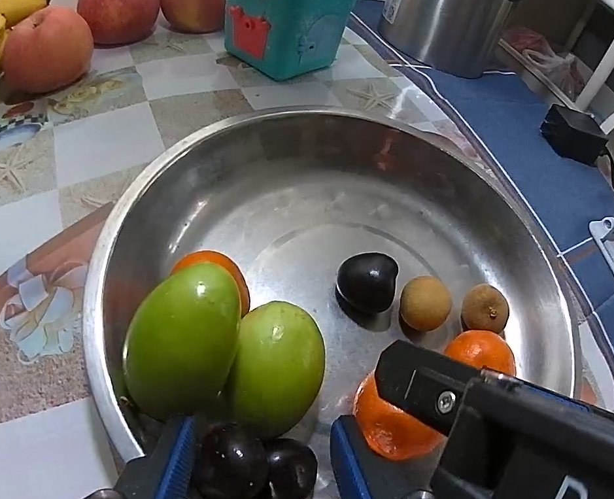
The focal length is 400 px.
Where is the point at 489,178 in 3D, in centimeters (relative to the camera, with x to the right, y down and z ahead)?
(11.0, -4.6, 22.3)

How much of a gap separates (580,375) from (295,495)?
15.2 centimetres

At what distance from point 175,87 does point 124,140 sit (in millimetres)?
65

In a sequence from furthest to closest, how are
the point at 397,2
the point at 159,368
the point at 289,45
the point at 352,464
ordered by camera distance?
the point at 397,2 → the point at 289,45 → the point at 159,368 → the point at 352,464

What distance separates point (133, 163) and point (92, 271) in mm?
97

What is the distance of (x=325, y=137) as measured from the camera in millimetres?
226

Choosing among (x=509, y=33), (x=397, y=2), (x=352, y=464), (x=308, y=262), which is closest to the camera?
(x=352, y=464)

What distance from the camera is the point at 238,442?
115 millimetres

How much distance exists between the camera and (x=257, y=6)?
0.25 m

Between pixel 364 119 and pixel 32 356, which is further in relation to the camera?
pixel 364 119

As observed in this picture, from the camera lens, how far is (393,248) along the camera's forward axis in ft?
0.71

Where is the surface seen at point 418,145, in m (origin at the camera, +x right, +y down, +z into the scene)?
(0.067, -0.063, 0.230)

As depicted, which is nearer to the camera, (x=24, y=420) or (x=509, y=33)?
(x=24, y=420)

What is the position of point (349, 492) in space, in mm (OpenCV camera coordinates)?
(12, 57, 83)

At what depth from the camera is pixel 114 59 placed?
28.3cm

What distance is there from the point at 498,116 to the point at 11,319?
0.41 m

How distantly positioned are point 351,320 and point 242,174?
0.09 metres

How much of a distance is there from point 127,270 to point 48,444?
0.271ft

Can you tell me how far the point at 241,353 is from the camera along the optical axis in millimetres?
132

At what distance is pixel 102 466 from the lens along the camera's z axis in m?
0.13

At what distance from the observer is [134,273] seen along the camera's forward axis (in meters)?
0.16

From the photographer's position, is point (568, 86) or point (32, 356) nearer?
point (32, 356)

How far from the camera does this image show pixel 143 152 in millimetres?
222
